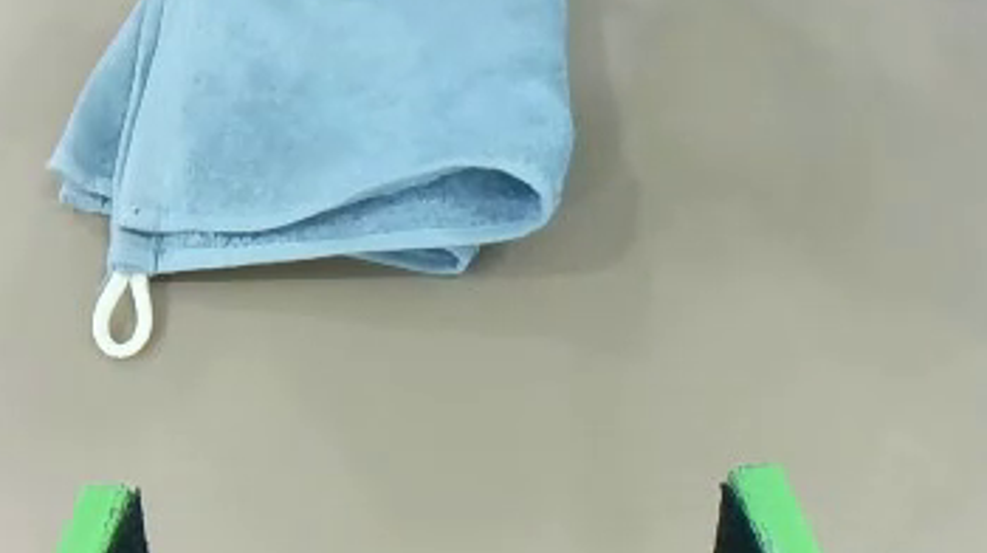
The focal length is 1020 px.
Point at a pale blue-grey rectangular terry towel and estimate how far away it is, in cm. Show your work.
Pixel: (269, 117)
Edge pixels: (86, 86), (565, 86)
Size in the image = 565 - 86 = 479 px
Actual size ≈ 19.7 cm
Depth = focal length × actual size / size in the image = 1020 × 19.7 / 479 = 41.9 cm
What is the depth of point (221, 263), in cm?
36.8
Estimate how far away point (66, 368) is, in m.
0.35
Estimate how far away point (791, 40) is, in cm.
43.6
